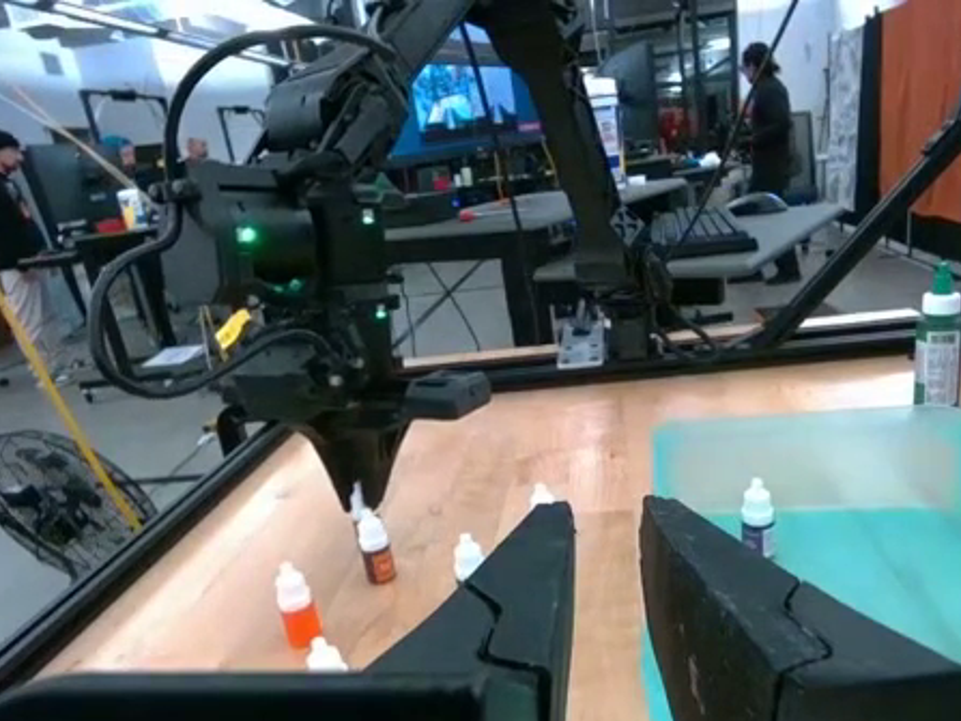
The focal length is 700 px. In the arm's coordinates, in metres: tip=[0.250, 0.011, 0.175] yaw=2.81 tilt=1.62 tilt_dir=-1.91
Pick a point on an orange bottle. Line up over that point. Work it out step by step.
Orange bottle: at (297, 605)
Spot straight below the gripper: below the picture
Gap right in the picture: about -0.164 m
Gap up in the picture: about 0.234 m
Picture right, in the arm's axes = (cos(yaw), sin(yaw)) = (cos(2.81), sin(2.81)) = (-0.946, 0.326)
Picture up, in the arm's axes = (-sin(yaw), cos(yaw)) = (-0.326, -0.946)
Move = gap right * picture right + gap up * picture up = -0.164 * (-0.946, 0.326) + 0.234 * (-0.326, -0.946) = (0.079, -0.275) m
Goal = tip + move = (0.250, 0.011) + (0.079, -0.275) = (0.329, -0.264) m
Length of the move = sqrt(0.079^2 + (-0.275)^2) = 0.286 m
Lined up before the move (within 0.02 m)? 0.286 >= 0.02, so no
